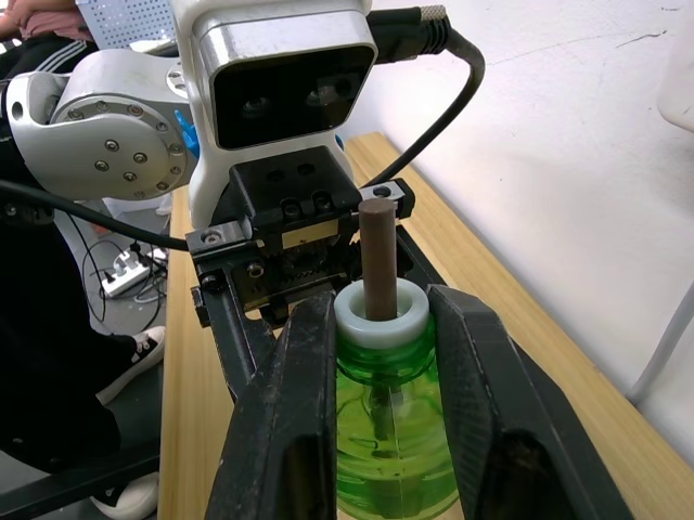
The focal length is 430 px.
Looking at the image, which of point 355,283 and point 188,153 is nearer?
point 355,283

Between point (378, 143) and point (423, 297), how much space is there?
0.466m

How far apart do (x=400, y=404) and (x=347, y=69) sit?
83mm

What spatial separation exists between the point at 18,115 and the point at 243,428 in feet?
0.610

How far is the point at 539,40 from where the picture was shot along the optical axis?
30.3cm

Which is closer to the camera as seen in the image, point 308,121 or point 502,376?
point 502,376

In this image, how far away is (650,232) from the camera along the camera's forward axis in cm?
27.0

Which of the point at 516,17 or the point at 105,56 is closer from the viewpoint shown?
the point at 105,56

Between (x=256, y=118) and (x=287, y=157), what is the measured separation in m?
0.026

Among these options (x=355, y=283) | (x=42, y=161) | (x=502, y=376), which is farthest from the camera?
(x=42, y=161)

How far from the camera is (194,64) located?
10.3cm

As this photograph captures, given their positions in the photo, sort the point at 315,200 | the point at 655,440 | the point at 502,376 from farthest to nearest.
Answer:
the point at 655,440 > the point at 315,200 > the point at 502,376

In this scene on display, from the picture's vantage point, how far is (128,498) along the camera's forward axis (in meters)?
0.896

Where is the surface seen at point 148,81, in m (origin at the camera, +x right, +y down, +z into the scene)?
(-0.088, -0.077, 0.183)

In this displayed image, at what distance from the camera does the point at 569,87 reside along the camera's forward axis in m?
0.292

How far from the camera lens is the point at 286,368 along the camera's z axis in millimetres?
68

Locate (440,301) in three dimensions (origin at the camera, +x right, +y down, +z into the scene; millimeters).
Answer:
(20, 9, 90)

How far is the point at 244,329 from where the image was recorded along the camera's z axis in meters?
0.126

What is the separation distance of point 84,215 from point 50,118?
0.051 m

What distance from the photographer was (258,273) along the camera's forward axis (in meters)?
0.141

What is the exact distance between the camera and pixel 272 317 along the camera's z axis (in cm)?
15.3

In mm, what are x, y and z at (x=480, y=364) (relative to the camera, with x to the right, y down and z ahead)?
(21, 17, 66)

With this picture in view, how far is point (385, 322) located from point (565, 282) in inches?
13.13
